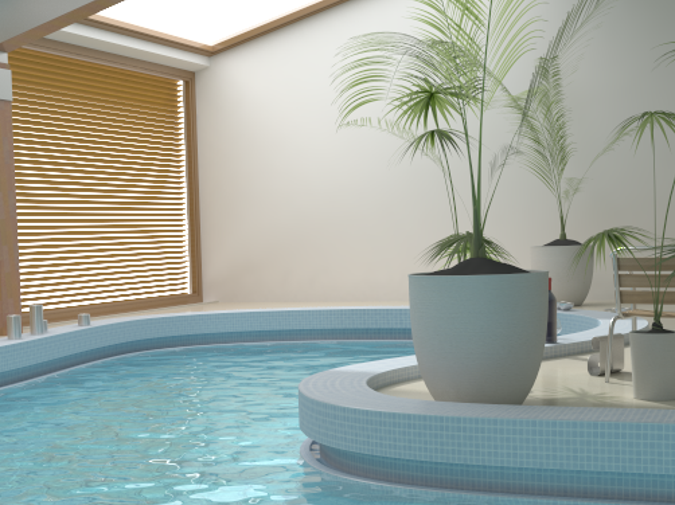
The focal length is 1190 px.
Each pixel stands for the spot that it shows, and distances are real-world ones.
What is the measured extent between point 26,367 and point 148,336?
225 cm

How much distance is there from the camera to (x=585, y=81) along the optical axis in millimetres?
13845

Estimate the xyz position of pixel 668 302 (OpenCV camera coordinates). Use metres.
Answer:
(1.75, 0.28, 6.52)

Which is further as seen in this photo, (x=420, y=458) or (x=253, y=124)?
(x=253, y=124)

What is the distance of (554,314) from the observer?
8.05 metres

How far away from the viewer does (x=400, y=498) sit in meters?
4.95

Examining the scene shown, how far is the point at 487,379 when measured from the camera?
5.54 metres

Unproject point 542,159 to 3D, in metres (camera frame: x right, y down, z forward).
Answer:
(2.22, -1.00, 13.40)

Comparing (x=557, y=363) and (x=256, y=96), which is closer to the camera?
(x=557, y=363)

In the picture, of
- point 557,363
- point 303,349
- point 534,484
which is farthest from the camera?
point 303,349

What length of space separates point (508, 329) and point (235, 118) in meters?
10.4

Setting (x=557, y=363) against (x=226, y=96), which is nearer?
(x=557, y=363)

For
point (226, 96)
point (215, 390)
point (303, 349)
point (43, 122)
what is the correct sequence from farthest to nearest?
point (226, 96), point (43, 122), point (303, 349), point (215, 390)

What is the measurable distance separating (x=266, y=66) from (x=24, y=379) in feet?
22.5

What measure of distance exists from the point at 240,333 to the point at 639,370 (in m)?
6.94

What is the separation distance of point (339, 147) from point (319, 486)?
9997 millimetres

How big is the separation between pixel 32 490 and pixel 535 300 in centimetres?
245

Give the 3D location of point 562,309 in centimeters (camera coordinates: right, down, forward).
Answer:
(205, 53, 1114)

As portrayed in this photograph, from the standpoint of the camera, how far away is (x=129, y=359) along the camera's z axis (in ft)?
36.1

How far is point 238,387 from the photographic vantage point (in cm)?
874

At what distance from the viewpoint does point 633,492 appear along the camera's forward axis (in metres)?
4.88

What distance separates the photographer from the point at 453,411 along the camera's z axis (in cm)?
512

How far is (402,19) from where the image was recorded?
47.9 feet
